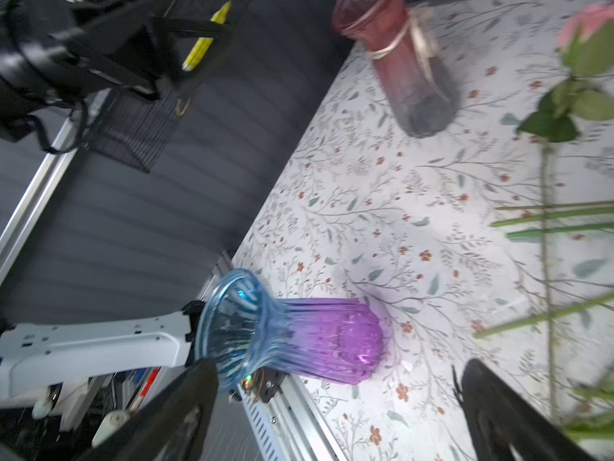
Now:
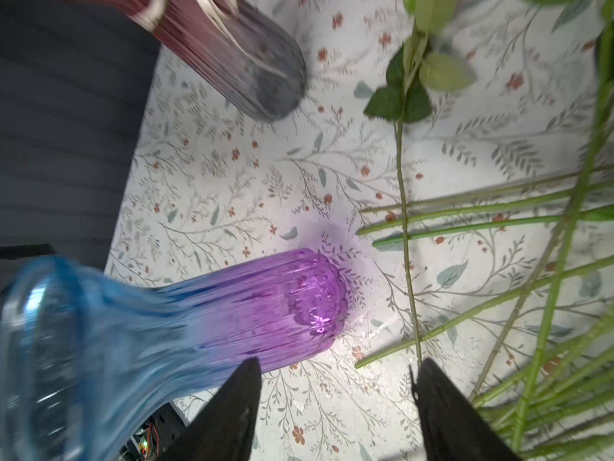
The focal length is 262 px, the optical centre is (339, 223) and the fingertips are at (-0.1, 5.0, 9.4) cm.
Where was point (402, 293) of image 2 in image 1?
[532, 279]
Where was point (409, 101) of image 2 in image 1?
[560, 126]
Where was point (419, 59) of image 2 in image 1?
[573, 94]
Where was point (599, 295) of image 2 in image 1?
out of view
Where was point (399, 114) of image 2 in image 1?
[548, 134]
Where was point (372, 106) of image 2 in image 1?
[526, 125]
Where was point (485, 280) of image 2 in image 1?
out of view
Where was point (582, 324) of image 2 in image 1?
out of view
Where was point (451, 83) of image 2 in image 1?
[601, 115]
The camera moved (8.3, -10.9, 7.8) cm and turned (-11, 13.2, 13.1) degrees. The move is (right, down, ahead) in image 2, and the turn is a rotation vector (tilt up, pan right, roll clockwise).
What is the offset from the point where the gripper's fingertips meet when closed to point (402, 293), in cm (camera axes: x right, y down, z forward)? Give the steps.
Match in image 1: (532, 279)
Lens distortion: small
Without the rotation = (532, 279) rotated by (11, -13.2, -13.1) degrees = (452, 192)
Disparity in y = 192 - 293 = -101 px
Pixels from centre = 192 - 223 = -31 px
Depth = (focal length * move down - pixels from centre * move ahead) / disparity = (262 * (-10.9) - (-31) * 7.8) / (-101) = (-2855.8 - (-241.8)) / (-101) = -2614 / (-101) = 25.9 cm
Right of the camera ~ 6.3 cm
Down from the camera ~ 6.5 cm
Offset = (right, down, depth) - fingertips = (6.3, 6.5, 25.9) - (-0.1, 5.0, 9.4) = (6.4, 1.5, 16.5) cm
Between the fingers? no
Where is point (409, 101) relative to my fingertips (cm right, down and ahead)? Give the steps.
Match in image 1: (560, 126)
Lens distortion: small
Without the rotation = (560, 126) rotated by (11, -13.2, -13.1) degrees = (459, 42)
Disparity in y = 42 - 101 = -59 px
Pixels from centre = 42 - 223 = -181 px
Depth = (focal length * move down - pixels from centre * move ahead) / disparity = (262 * (-10.9) - (-181) * 7.8) / (-59) = (-2855.8 - (-1411.8)) / (-59) = -1444 / (-59) = 24.5 cm
Right of the camera ~ 6.7 cm
Down from the camera ~ -10.7 cm
Offset = (right, down, depth) - fingertips = (6.7, -10.7, 24.5) - (-0.1, 5.0, 9.4) = (6.8, -15.7, 15.1) cm
Between the fingers? no
